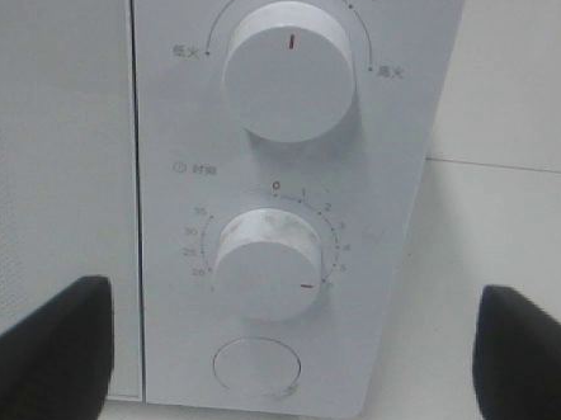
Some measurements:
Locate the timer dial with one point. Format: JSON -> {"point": [269, 264]}
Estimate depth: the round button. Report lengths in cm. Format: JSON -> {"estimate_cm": 25.4}
